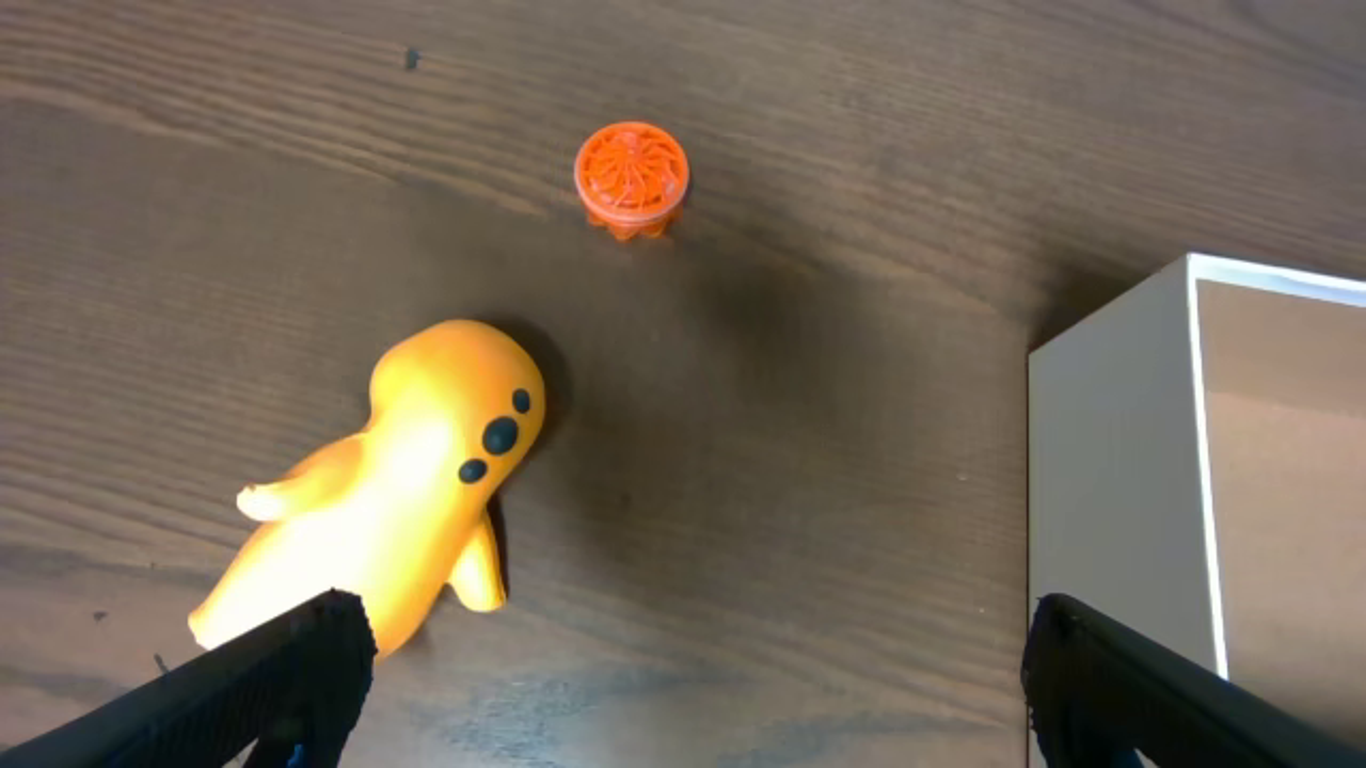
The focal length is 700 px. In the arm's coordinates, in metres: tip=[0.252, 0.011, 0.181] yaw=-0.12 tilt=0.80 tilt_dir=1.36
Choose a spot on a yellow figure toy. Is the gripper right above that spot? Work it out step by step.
Yellow figure toy: pixel (376, 532)
Spot straight below the gripper: (640, 629)
Error right in the picture ≈ -0.087 m
Error up in the picture ≈ 0.029 m
Picture right, in the arm's axes = (cos(yaw), sin(yaw)) = (cos(-0.12), sin(-0.12)) = (0.993, -0.120)
Picture up, in the arm's axes = (-sin(yaw), cos(yaw)) = (0.120, 0.993)
Move = error right · picture right + error up · picture up = -0.087 · (0.993, -0.120) + 0.029 · (0.120, 0.993) = (-0.083, 0.039) m
Target = tip + move = (0.252, 0.011) + (-0.083, 0.039) = (0.169, 0.050) m
Distance to move = √((-0.083)² + 0.039²) = 0.092 m
Lined up (within 0.02 m)? 0.092 ≥ 0.02, so no
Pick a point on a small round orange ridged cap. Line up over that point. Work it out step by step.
Small round orange ridged cap: pixel (632, 161)
Spot straight below the gripper: (640, 629)
Error right in the picture ≈ -0.010 m
Error up in the picture ≈ 0.200 m
Picture right, in the arm's axes = (cos(yaw), sin(yaw)) = (cos(-0.12), sin(-0.12)) = (0.993, -0.120)
Picture up, in the arm's axes = (-sin(yaw), cos(yaw)) = (0.120, 0.993)
Move = error right · picture right + error up · picture up = -0.010 · (0.993, -0.120) + 0.200 · (0.120, 0.993) = (0.014, 0.200) m
Target = tip + move = (0.252, 0.011) + (0.014, 0.200) = (0.266, 0.211) m
Distance to move = √(0.014² + 0.200²) = 0.200 m
Lined up to begin with (within 0.02 m)? 0.200 ≥ 0.02, so no
